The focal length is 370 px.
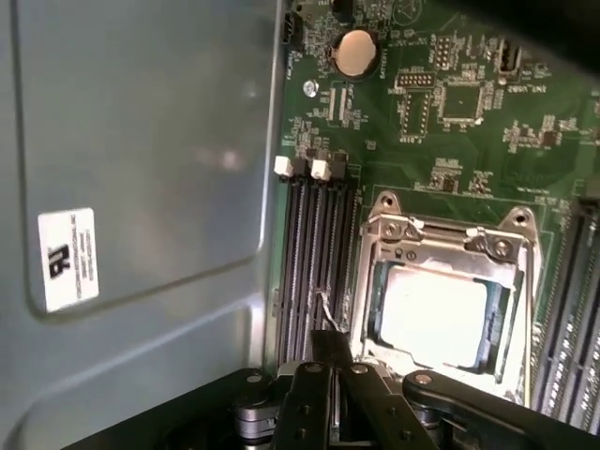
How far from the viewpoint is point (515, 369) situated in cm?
15.6

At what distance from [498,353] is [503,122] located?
97 mm

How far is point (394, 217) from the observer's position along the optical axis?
170mm

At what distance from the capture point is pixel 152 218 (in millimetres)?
138

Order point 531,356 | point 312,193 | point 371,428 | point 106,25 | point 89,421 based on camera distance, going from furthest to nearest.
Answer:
point 312,193 > point 531,356 > point 89,421 > point 106,25 > point 371,428

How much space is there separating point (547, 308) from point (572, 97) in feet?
0.27

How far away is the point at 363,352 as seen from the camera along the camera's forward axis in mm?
184

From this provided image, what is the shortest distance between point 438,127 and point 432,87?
17 millimetres

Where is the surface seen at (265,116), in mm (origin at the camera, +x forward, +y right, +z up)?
(190, -18, 58)

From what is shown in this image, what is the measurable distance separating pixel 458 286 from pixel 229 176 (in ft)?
0.37

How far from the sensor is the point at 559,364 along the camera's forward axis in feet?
0.49

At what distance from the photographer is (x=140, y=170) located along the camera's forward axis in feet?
0.43

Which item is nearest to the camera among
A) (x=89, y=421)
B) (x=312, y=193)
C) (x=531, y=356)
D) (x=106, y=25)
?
(x=106, y=25)

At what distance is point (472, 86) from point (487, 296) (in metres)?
0.09

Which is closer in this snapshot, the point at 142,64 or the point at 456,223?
the point at 142,64

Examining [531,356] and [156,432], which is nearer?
[156,432]

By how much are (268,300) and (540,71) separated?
168mm

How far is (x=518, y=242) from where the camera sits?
147mm

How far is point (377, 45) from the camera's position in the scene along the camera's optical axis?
16.5 centimetres

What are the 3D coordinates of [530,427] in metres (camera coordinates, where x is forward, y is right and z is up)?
(0.083, 0.052, -0.045)

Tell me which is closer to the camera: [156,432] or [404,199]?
[156,432]

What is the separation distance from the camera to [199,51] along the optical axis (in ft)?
0.47

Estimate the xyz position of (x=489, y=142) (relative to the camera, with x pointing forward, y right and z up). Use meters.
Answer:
(0.152, 0.078, 0.036)
